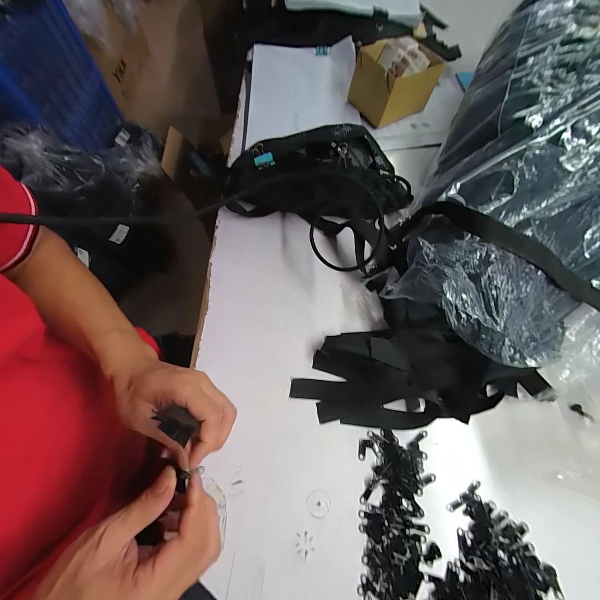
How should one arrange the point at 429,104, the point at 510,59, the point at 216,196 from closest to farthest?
the point at 510,59 → the point at 429,104 → the point at 216,196

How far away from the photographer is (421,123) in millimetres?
546

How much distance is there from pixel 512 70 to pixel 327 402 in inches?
20.32

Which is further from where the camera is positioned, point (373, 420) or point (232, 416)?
point (373, 420)

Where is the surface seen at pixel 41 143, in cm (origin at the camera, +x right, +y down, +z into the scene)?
(-75.7, -46.0, 80.1)

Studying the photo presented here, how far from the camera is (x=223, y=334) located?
367 mm

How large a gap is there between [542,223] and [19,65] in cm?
157.5

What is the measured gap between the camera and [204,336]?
0.361 metres

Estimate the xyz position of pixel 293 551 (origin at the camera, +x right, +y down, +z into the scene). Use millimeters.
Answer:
(-7, 258, 280)

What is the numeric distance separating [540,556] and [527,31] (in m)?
0.685

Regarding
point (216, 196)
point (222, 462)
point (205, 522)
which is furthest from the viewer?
point (216, 196)

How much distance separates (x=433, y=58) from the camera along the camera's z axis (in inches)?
19.59

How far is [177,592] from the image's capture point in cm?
20.1

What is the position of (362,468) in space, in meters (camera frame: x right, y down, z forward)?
(0.070, 0.191, 0.310)

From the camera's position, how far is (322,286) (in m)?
0.400

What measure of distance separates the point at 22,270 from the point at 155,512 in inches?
11.26

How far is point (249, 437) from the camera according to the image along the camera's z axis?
318 mm

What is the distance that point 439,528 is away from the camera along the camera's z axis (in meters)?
0.292

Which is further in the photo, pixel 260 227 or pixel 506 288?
pixel 260 227

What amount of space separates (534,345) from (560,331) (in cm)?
5.3

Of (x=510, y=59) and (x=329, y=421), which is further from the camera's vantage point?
(x=510, y=59)

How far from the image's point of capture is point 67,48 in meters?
1.110

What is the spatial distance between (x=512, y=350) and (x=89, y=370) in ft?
1.641
